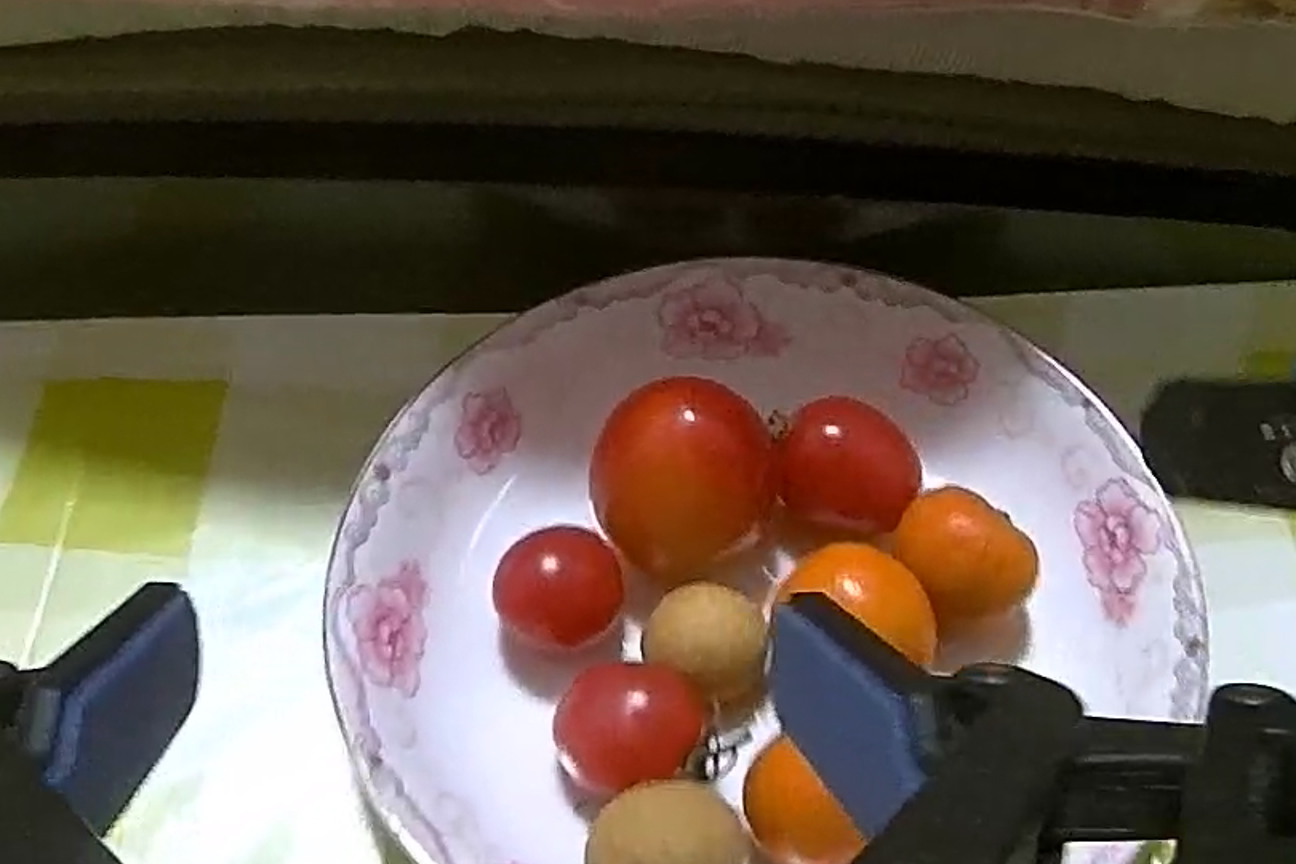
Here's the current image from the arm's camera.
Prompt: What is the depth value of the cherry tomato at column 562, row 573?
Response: roughly 24.1cm

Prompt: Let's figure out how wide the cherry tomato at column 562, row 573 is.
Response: roughly 2.7cm

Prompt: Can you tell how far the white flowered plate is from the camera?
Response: roughly 23.4cm

